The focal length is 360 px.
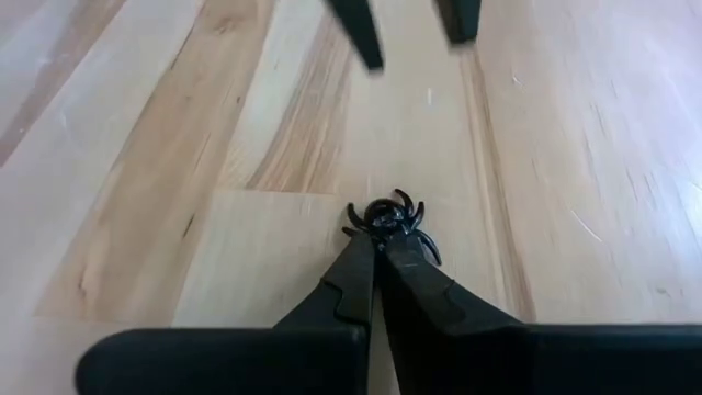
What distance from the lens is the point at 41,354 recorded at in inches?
3.90

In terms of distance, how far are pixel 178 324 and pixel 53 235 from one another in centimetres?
5.8

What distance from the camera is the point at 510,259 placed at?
0.11 meters

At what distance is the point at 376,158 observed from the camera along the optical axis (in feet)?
0.43

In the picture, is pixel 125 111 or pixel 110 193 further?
pixel 125 111

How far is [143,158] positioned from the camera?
0.441 feet

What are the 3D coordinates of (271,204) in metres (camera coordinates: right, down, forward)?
(-0.026, 0.002, 0.122)

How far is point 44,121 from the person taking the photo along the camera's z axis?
0.481 feet

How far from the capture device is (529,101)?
142 mm

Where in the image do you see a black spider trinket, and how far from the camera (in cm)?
(386, 217), 11.6 cm

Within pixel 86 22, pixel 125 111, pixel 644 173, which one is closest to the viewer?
pixel 644 173

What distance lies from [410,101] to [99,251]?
0.406 feet

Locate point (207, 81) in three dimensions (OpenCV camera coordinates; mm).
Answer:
(-61, -51, 156)

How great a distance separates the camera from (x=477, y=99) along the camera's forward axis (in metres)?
0.14

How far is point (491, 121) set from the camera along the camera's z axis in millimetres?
138

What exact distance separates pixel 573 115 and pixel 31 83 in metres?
0.23

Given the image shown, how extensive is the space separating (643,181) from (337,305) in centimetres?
12.0

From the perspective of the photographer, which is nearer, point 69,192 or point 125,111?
point 69,192
